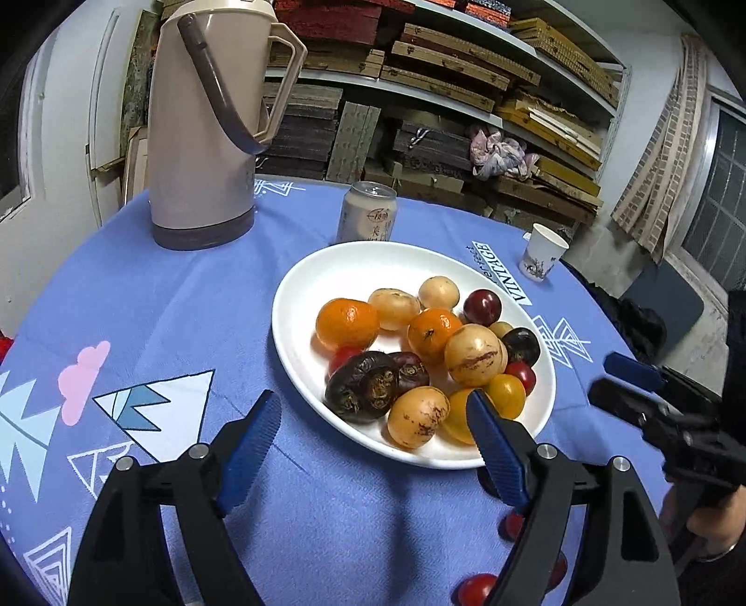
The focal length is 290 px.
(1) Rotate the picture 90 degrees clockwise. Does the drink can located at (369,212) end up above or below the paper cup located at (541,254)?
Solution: above
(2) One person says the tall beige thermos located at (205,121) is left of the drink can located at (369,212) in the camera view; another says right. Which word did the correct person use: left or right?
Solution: left
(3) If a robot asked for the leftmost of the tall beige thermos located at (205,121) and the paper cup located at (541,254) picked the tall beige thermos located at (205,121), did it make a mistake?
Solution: no
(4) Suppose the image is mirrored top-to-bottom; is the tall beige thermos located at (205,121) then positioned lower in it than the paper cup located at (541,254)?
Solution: yes
